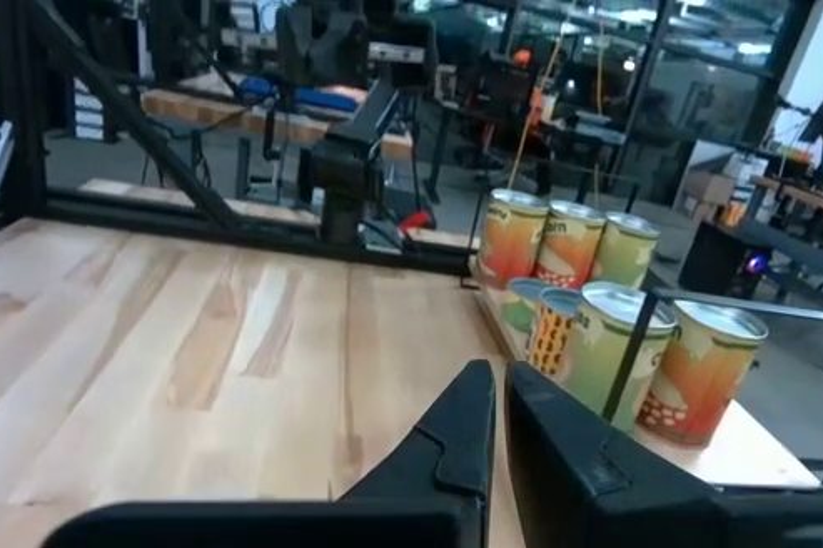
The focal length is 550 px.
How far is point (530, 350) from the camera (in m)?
0.48
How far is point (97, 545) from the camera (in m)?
0.03
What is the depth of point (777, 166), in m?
3.73
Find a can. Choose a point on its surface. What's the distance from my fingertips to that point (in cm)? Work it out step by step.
Where the fingertips would meet: pixel (509, 390), depth ≈ 10.9 cm
Can: pixel (715, 343), depth ≈ 37.1 cm
Forward = object depth - fingertip depth = 37.1 - 10.9 = 26.2 cm
Right of the fingertips ≈ 16.7 cm
Down from the fingertips ≈ 1.3 cm
Distance = √(forward² + right² + down²) = √(26.2² + 16.7² + 1.3²) = 31.1 cm
